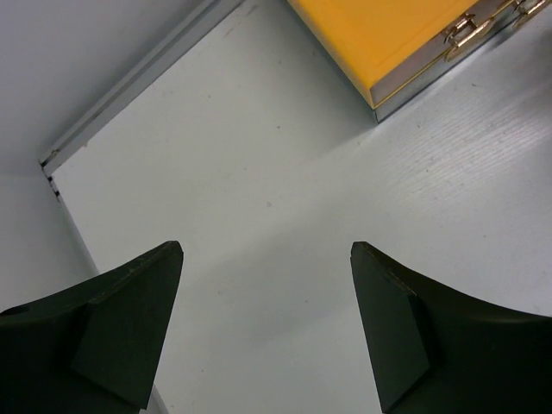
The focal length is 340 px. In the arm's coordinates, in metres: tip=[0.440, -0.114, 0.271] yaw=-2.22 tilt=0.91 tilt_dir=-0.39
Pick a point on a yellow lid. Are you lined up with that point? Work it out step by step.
Yellow lid: pixel (368, 34)
Going straight down, the gripper lands at: (347, 220)
Error right in the image: about 0.038 m
Error up in the image: about 0.140 m
Image right, in the arm's axes = (cos(yaw), sin(yaw)) = (cos(-2.22), sin(-2.22)) = (-0.605, -0.797)
Image up, in the arm's axes = (-sin(yaw), cos(yaw)) = (0.797, -0.605)
Move = error right * image right + error up * image up = 0.038 * (-0.605, -0.797) + 0.140 * (0.797, -0.605) = (0.089, -0.115) m
Target = tip + move = (0.440, -0.114) + (0.089, -0.115) = (0.529, -0.229) m
Length of the move = sqrt(0.089^2 + (-0.115)^2) = 0.145 m
Lined up (within 0.02 m)? 0.145 >= 0.02, so no
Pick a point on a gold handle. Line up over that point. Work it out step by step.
Gold handle: pixel (462, 45)
Going straight down, the gripper lands at: (347, 220)
Error right in the image: about 0.104 m
Error up in the image: about 0.138 m
Image right, in the arm's axes = (cos(yaw), sin(yaw)) = (cos(-2.22), sin(-2.22)) = (-0.605, -0.797)
Image up, in the arm's axes = (-sin(yaw), cos(yaw)) = (0.797, -0.605)
Move = error right * image right + error up * image up = 0.104 * (-0.605, -0.797) + 0.138 * (0.797, -0.605) = (0.047, -0.166) m
Target = tip + move = (0.440, -0.114) + (0.047, -0.166) = (0.487, -0.280) m
Length of the move = sqrt(0.047^2 + (-0.166)^2) = 0.173 m
Lined up to begin with (within 0.02 m)? 0.173 >= 0.02, so no
